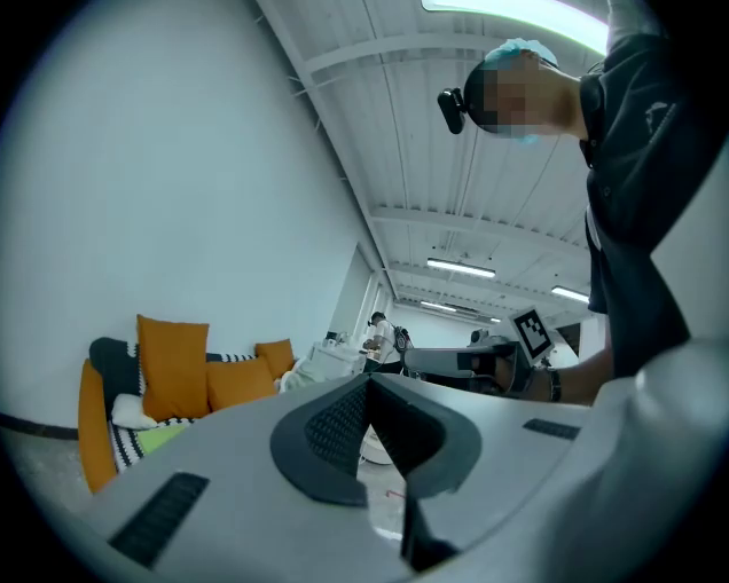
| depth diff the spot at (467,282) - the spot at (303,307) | 171 cm |
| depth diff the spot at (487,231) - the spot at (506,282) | -126 cm |
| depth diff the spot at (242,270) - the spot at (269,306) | -28 cm |
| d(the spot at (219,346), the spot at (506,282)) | 455 cm |
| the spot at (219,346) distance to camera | 92 cm |
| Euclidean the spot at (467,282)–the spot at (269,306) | 369 cm |
